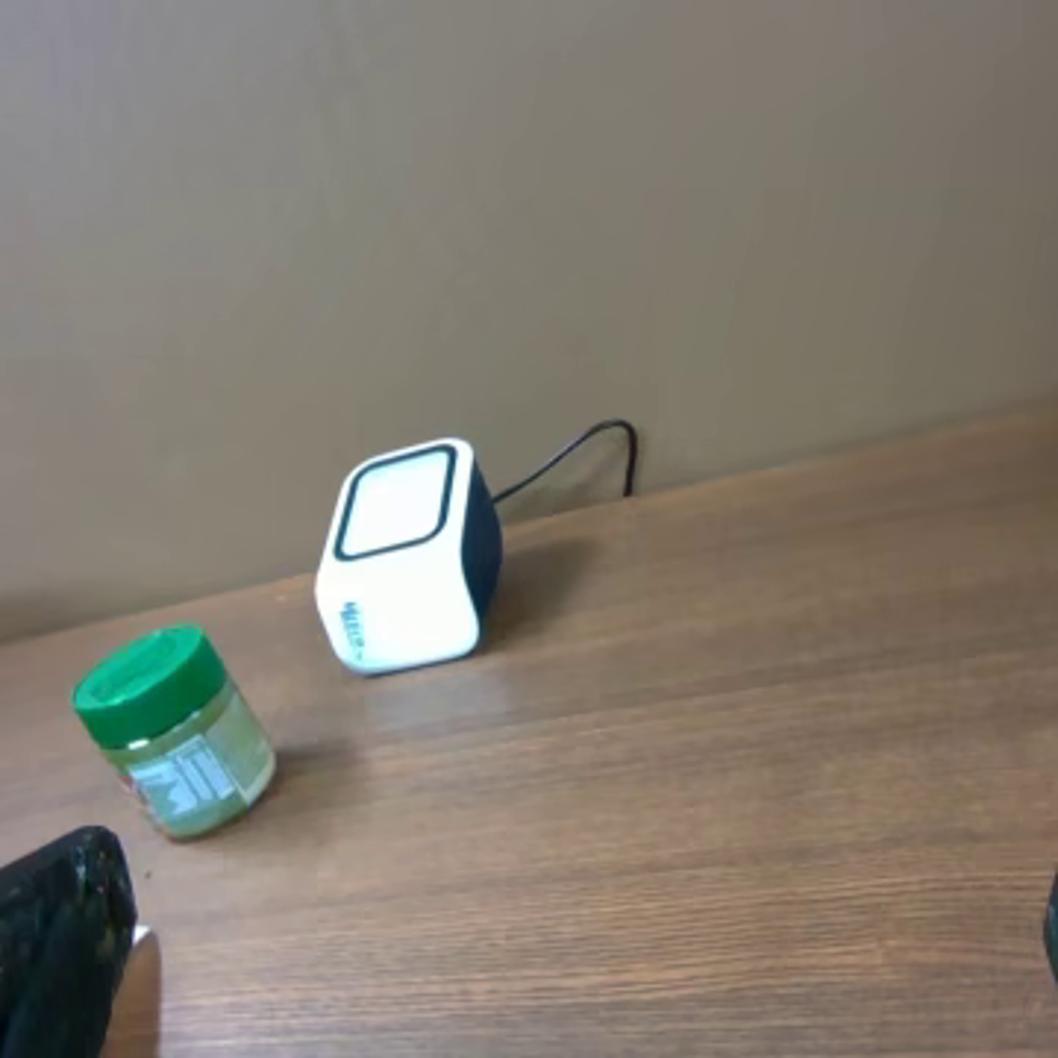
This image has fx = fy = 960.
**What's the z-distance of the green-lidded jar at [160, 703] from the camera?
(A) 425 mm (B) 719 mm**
A

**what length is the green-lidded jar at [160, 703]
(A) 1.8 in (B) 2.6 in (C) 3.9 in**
C

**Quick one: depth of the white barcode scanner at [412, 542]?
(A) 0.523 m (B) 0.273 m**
A

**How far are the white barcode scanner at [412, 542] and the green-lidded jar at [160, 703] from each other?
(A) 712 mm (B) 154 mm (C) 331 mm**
B

